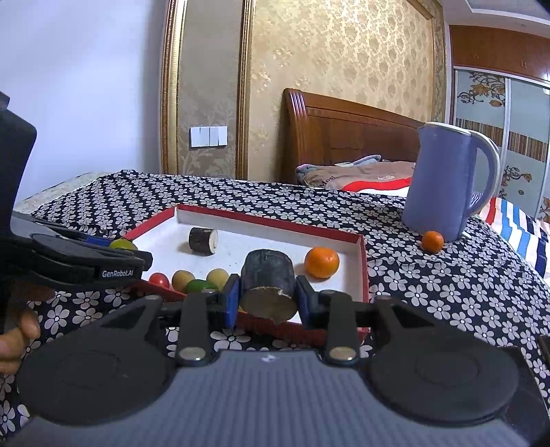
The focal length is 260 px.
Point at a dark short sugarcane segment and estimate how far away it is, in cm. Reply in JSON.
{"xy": [268, 285], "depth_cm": 12.1}
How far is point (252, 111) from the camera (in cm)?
121.4
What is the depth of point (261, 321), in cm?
22.0
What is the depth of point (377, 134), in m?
1.64
